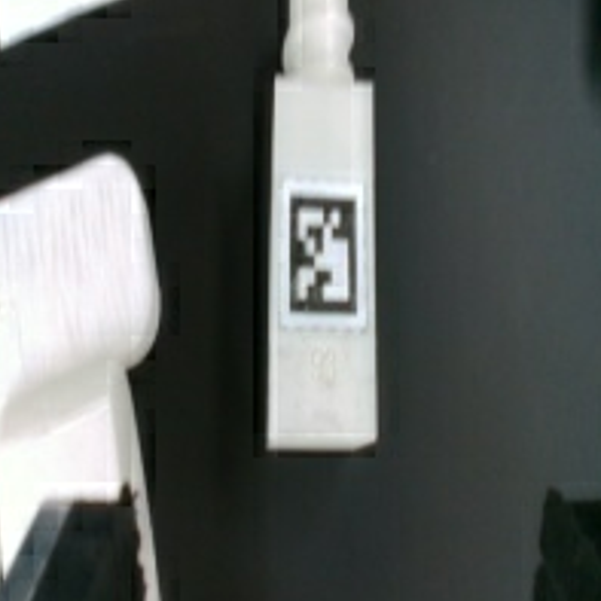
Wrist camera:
Depth to the point at (312, 483), please. Answer in a sentence.
The camera's distance to the point at (312, 483) comes out to 16.3 cm.
Guess how far the point at (187, 370) is from the lens. Answer in a sentence.
The depth of the point at (187, 370) is 16.4 cm.
How much distance separates the camera from the point at (1, 532)? Answer in a sentence.
In this image, the depth of the point at (1, 532) is roughly 12.2 cm.
Give me the direct distance from the point at (489, 379) to the point at (1, 532). Answer in a sentence.
The point at (489, 379) and the point at (1, 532) are 15.2 cm apart.
Camera-to-point at (501, 303) range? Answer in a sentence.
Relative to the camera, the point at (501, 303) sits at a depth of 17.7 cm.
Give the depth of the point at (489, 379) relative to the camera. Answer in a sentence.
Measured from the camera, the point at (489, 379) is 17.3 cm away.
Along the viewing direction, how far away is the point at (196, 538)? Answer in a sentence.
The camera sees the point at (196, 538) at a depth of 15.7 cm.
